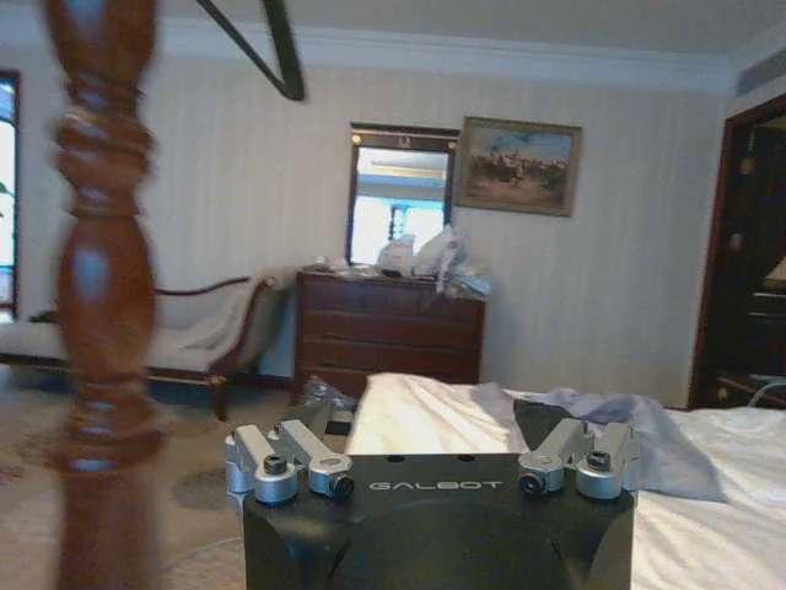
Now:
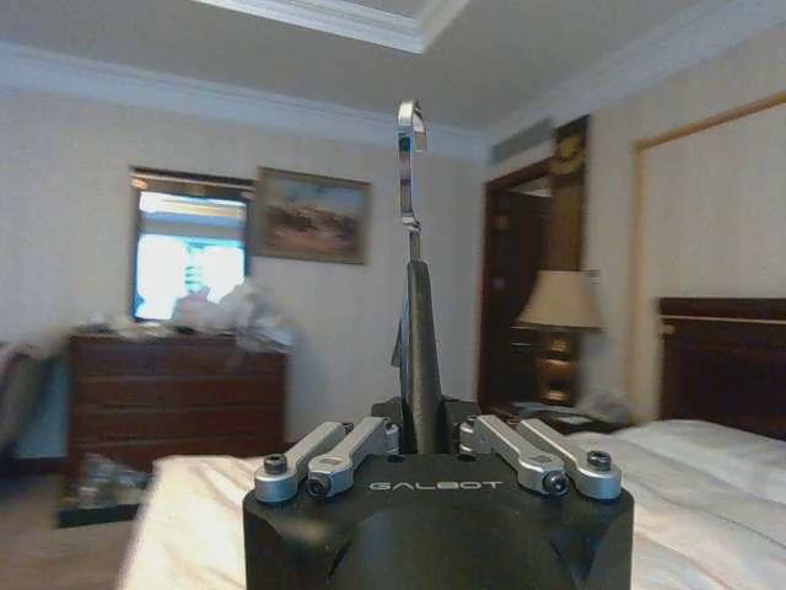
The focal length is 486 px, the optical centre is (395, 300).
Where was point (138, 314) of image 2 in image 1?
[352, 258]
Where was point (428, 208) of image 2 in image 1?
[650, 152]
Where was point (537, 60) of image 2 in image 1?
out of view
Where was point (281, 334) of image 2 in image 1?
[480, 283]
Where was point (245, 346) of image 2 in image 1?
[444, 291]
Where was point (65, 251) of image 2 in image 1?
[297, 202]
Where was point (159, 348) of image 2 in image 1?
[368, 288]
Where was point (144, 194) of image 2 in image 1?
[361, 150]
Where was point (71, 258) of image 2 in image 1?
[301, 208]
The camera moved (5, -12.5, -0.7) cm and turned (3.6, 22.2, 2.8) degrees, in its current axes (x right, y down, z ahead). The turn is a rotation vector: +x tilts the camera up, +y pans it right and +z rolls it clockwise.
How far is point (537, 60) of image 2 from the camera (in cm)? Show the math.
In image 1: out of view, so can't triangulate
Depth: about 272.2 cm
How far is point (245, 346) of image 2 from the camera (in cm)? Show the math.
In image 1: (444, 291)
Lens distortion: small
With the camera's turn undone = (444, 291) rotated by (-3.6, -22.2, -2.8) degrees = (252, 324)
Disparity in y = 324 - 346 = -22 px
Pixels from centre = 324 - 300 = 24 px
Depth = (focal length * move down - pixels from centre * move ahead) / disparity = (486 * (-12.5) - 24 * (-0.7)) / (-22) = (-6075 - (-16.8)) / (-22) = -6058.2 / (-22) = 275.4 cm
